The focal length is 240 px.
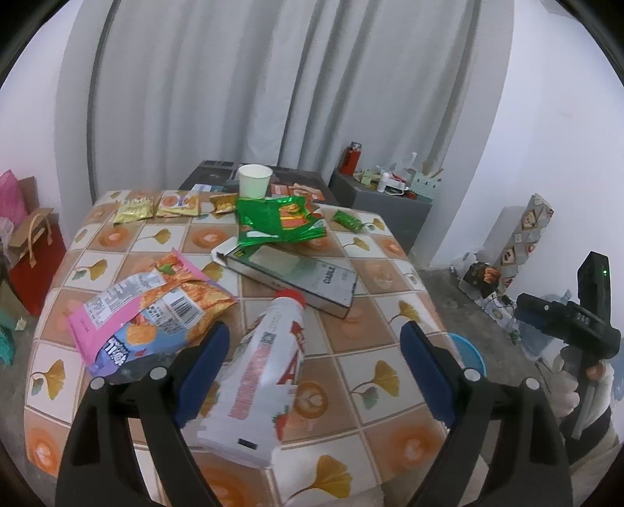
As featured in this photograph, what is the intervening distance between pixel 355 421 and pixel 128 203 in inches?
21.89

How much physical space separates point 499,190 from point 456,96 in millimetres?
693

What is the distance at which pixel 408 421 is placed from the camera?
0.212 meters

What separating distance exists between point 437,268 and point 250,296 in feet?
4.985

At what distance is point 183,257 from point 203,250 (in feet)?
0.174

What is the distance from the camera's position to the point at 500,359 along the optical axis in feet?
3.018

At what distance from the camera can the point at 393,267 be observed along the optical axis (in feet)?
1.514

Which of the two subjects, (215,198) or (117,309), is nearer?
(117,309)

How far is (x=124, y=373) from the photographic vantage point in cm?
17.1

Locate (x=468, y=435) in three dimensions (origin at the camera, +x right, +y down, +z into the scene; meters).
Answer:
(0.043, 0.048, 0.042)

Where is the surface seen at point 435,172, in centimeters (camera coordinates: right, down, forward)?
(72.7, -53.1, 122.3)

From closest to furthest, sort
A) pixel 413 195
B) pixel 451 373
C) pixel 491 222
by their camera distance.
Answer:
pixel 451 373 → pixel 413 195 → pixel 491 222

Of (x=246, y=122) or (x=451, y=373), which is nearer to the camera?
(x=451, y=373)

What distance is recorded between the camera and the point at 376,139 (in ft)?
4.035

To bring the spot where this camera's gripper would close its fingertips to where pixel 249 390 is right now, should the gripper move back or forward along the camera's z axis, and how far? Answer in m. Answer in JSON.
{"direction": "forward", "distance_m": 0.025}

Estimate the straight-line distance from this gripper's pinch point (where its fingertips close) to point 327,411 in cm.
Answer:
14.4

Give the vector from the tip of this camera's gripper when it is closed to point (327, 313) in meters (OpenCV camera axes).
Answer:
(0.020, 0.036, 0.193)

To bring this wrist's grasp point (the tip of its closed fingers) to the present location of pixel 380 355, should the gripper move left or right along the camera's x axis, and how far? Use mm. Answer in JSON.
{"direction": "right", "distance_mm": 87}

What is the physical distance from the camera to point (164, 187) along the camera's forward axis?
0.971 m

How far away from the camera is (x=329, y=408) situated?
0.705ft

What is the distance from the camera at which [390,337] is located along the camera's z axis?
1.023 ft

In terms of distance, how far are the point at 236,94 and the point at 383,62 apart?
786mm

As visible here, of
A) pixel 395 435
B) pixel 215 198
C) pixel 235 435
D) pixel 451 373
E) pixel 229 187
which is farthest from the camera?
pixel 229 187

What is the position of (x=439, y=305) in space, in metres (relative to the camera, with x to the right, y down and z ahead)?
(0.696, 0.239, 1.168)

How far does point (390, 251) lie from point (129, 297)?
488 millimetres

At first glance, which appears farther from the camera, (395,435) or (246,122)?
(246,122)

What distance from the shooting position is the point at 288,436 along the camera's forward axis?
0.181m
